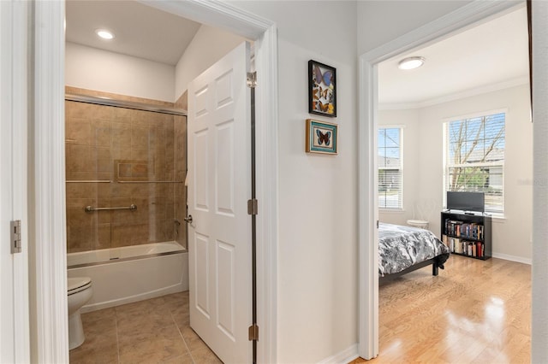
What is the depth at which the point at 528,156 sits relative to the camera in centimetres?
410

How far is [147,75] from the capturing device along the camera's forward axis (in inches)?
148

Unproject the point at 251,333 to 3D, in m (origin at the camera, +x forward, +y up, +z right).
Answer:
(1.68, -0.93, -0.14)

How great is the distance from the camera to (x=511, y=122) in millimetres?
4352

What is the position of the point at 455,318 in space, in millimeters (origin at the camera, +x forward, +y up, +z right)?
(2588, -1283, 1710)

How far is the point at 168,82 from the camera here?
154 inches

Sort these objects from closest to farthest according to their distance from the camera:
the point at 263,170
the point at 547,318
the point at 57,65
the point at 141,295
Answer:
the point at 547,318 → the point at 57,65 → the point at 263,170 → the point at 141,295

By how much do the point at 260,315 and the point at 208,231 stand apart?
2.39ft

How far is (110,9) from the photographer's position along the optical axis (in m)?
2.63

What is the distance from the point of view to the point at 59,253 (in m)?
1.03

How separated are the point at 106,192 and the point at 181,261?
1275 millimetres

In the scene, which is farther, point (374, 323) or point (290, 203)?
point (374, 323)

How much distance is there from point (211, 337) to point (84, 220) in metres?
2.28

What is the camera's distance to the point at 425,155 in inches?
217

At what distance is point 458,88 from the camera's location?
4727 millimetres

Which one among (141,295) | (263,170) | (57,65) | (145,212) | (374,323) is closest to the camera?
(57,65)

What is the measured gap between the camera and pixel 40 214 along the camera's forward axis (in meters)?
0.99

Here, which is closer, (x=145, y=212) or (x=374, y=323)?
(x=374, y=323)

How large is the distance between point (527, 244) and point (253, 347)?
15.5 feet

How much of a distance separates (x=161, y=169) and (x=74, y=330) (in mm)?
2073

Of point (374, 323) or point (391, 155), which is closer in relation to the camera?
point (374, 323)

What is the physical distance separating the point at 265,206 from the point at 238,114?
0.61 meters

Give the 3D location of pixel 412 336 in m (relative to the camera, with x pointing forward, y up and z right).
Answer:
(2.29, -1.28, 1.15)
